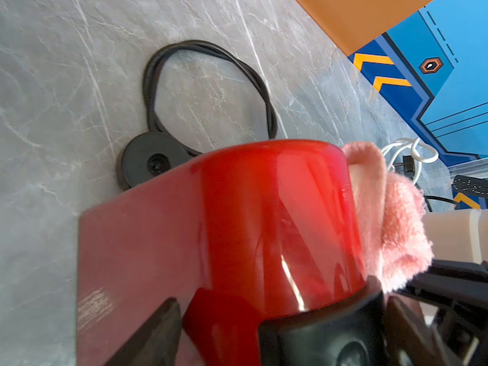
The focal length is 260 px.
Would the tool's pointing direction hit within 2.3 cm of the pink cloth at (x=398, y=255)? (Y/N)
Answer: N
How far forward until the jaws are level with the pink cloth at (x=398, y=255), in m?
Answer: About 0.030 m
